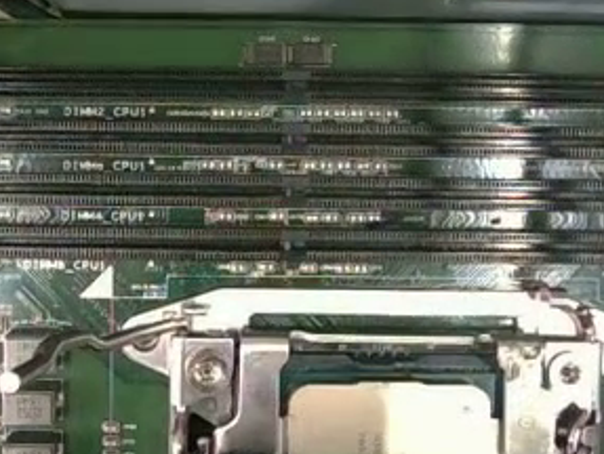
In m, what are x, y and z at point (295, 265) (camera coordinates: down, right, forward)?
(0.008, -0.002, 0.167)

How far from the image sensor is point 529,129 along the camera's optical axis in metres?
0.17

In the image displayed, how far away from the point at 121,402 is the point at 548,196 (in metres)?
0.09

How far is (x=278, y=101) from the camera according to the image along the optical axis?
164 mm

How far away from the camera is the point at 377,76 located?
166mm

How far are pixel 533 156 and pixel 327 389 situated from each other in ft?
0.20

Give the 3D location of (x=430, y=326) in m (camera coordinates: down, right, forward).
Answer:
(0.020, 0.025, 0.171)

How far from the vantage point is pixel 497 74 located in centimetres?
16.9

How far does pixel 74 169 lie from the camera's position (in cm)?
15.9

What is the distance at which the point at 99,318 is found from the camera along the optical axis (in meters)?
0.16

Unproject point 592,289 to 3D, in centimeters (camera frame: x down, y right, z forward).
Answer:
(1.2, 5.7, 17.7)

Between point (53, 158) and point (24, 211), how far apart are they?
1.2 centimetres

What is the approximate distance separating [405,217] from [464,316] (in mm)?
23

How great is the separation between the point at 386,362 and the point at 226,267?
3.6 cm

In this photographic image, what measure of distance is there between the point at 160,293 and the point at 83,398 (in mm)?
26

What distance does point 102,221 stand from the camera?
0.529ft

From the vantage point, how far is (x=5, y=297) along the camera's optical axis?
161 millimetres

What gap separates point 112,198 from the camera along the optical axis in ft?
0.53
